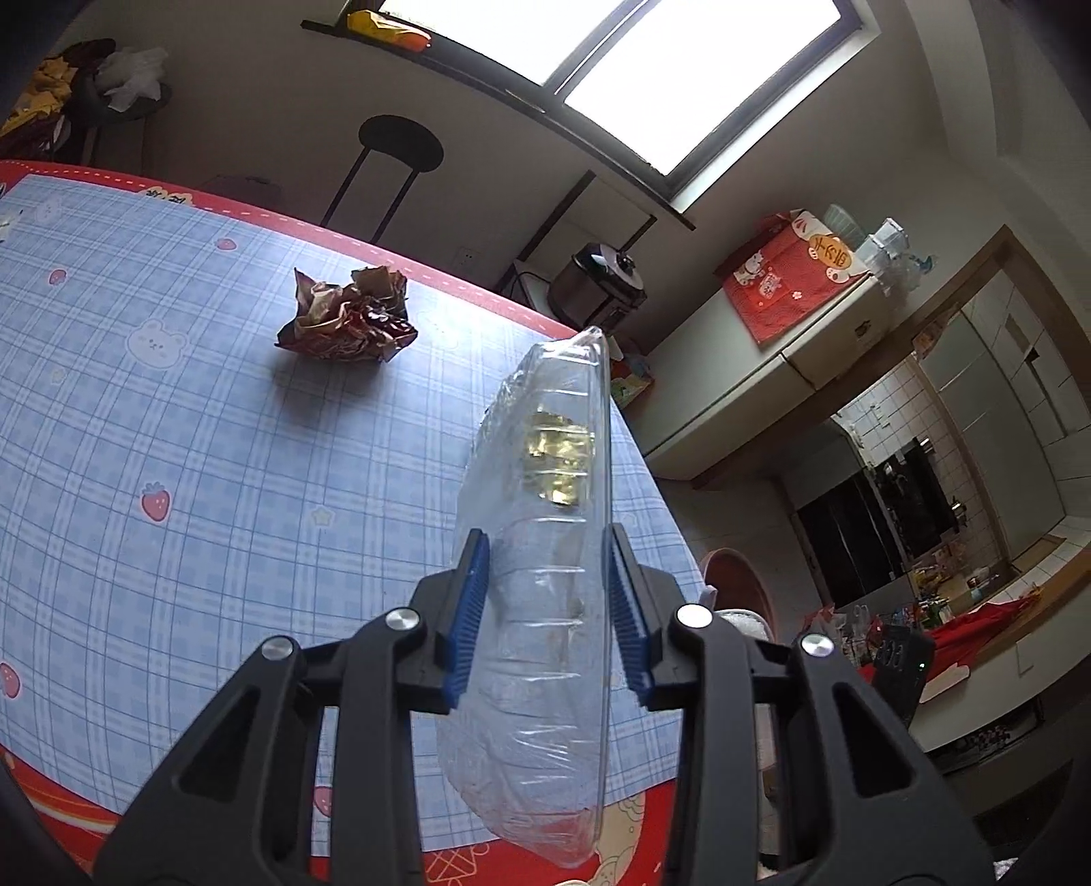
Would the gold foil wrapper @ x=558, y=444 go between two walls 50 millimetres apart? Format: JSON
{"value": true}
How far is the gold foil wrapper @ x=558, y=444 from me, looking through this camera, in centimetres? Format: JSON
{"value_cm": 12.4}
